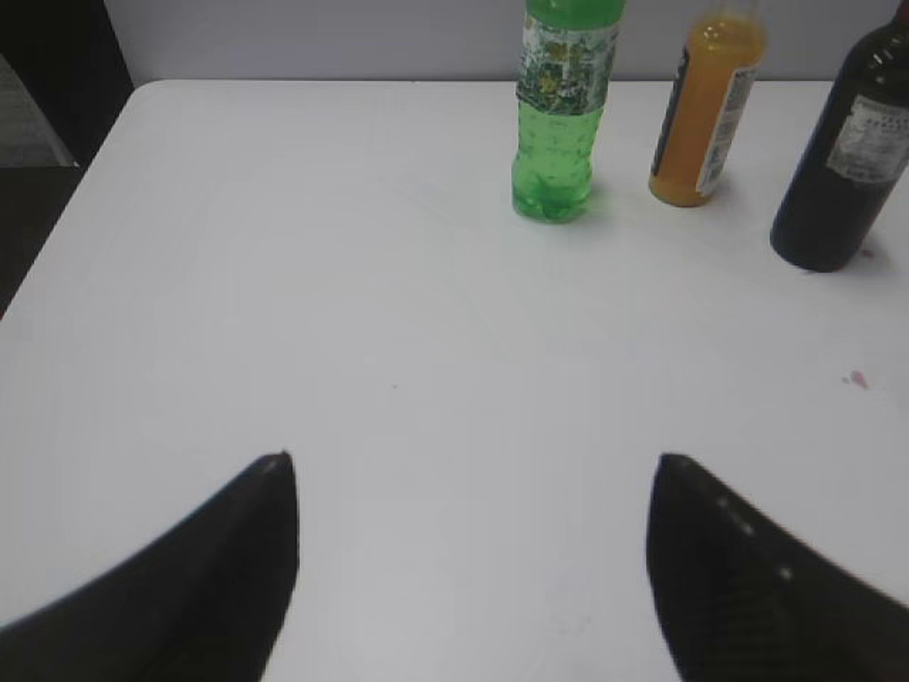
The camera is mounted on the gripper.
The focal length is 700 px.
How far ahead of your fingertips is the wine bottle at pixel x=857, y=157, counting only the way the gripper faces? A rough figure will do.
~33 centimeters
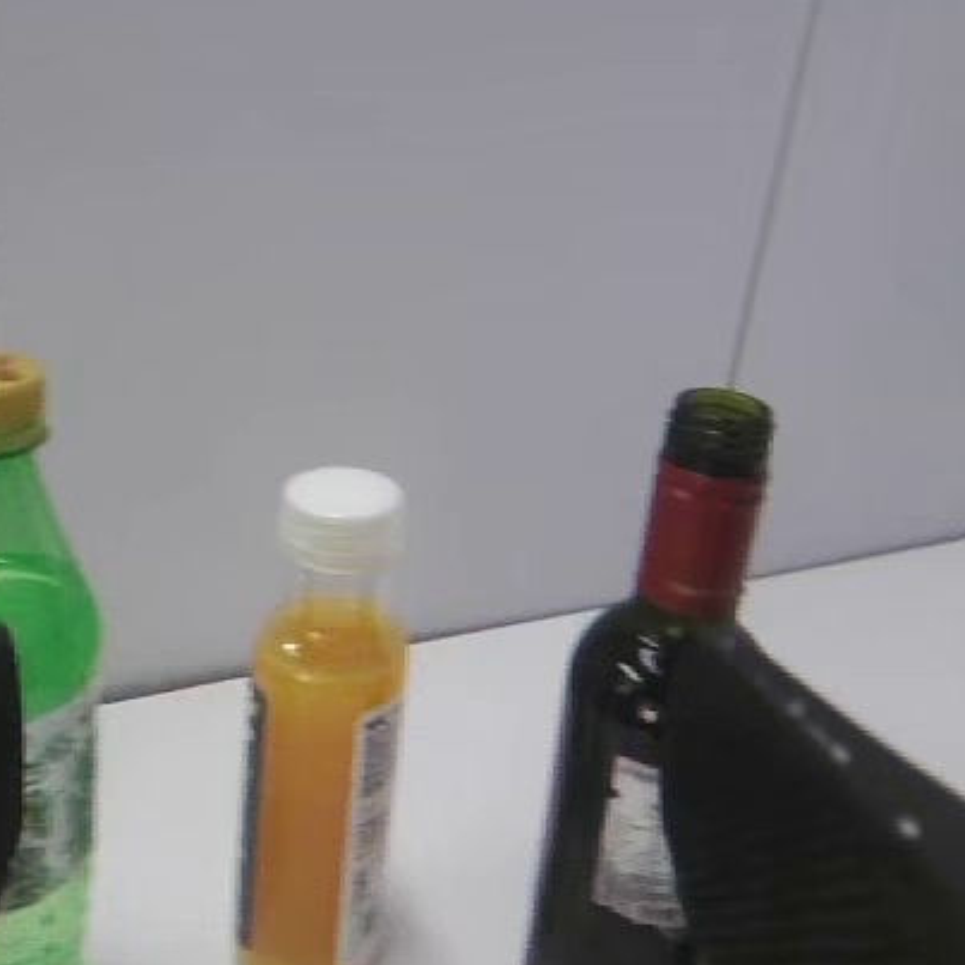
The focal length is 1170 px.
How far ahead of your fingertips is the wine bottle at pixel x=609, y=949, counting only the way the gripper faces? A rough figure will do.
~17 centimeters
